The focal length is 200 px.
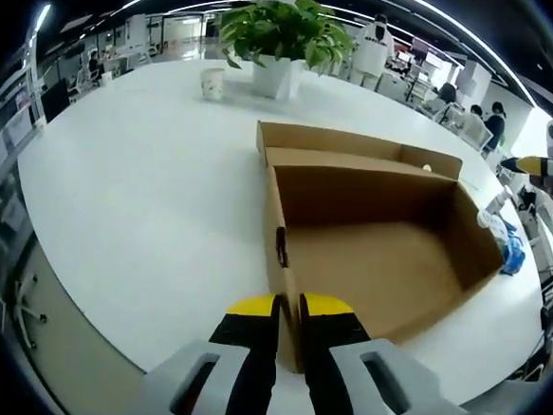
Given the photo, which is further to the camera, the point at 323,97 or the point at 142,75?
the point at 142,75

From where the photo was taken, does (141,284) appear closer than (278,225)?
No

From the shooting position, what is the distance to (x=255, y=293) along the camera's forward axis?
180 millimetres

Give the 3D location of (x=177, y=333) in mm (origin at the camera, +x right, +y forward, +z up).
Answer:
(-92, 142, -115)

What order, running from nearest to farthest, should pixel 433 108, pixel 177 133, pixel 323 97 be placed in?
pixel 177 133, pixel 323 97, pixel 433 108

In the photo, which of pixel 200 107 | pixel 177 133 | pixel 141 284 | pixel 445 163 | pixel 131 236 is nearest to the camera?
pixel 141 284

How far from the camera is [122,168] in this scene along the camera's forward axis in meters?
0.268

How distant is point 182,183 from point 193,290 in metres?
0.153

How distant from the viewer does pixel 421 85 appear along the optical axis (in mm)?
2258

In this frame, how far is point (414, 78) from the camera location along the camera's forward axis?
2.219 metres

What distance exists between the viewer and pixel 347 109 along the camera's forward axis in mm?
538

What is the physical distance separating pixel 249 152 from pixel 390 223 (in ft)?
0.797

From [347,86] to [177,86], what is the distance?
0.730m

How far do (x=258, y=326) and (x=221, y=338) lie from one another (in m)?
0.018

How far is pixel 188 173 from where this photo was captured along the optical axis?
275 millimetres

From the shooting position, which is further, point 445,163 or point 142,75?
point 142,75

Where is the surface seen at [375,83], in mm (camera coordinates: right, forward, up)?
(1352, 2155, 1736)

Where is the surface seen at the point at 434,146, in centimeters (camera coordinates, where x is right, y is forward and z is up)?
(54.9, 51.5, 21.3)

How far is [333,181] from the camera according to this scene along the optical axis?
18.3 cm

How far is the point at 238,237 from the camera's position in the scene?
219mm

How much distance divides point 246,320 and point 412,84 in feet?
12.499

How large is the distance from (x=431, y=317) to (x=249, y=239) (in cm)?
23.1

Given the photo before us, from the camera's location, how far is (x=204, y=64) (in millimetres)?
836
